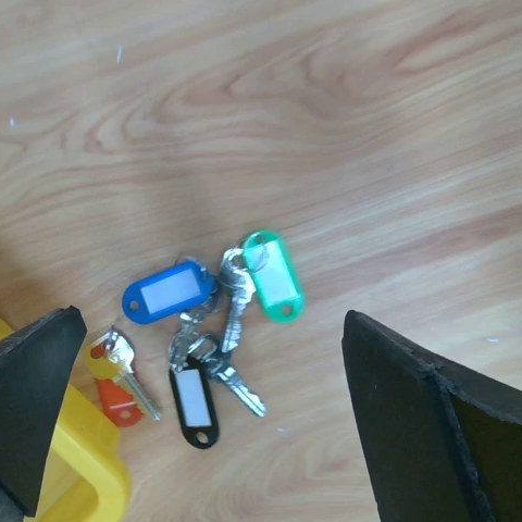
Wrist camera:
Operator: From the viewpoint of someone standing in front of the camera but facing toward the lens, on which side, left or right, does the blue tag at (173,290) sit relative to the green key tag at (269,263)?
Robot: right
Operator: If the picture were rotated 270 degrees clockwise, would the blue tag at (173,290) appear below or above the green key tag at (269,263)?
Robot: below
